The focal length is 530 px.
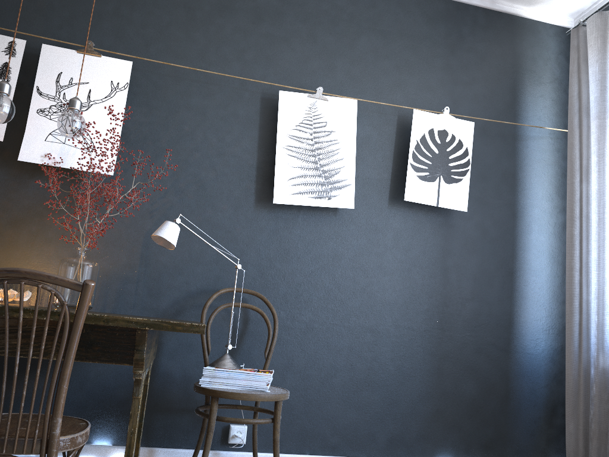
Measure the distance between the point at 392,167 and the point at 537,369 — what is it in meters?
1.51

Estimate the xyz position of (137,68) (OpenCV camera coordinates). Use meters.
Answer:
(-0.93, -0.94, 2.94)

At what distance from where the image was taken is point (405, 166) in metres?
3.21

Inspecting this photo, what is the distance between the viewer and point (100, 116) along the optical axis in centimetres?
276

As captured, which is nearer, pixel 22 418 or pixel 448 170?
pixel 22 418

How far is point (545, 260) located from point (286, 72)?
198 centimetres

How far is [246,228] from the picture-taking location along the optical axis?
2939mm

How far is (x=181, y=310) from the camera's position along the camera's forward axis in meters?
2.80

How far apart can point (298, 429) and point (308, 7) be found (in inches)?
97.3

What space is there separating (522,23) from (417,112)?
113cm

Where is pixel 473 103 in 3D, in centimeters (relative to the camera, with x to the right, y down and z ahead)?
(108, -86, 338)

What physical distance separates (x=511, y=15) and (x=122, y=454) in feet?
11.7

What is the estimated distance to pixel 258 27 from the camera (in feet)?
10.3

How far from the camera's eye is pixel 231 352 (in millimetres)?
2822

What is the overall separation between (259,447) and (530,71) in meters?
2.91

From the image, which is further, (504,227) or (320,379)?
(504,227)

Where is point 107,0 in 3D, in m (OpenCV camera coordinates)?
(-1.10, -1.33, 2.96)

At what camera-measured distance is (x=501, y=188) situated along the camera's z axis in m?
3.33

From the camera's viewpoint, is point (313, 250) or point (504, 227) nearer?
point (313, 250)

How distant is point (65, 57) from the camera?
2766 mm

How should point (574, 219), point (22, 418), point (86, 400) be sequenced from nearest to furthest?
point (22, 418)
point (86, 400)
point (574, 219)

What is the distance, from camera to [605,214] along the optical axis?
2.94 meters

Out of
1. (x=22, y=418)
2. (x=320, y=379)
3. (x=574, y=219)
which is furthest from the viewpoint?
(x=574, y=219)
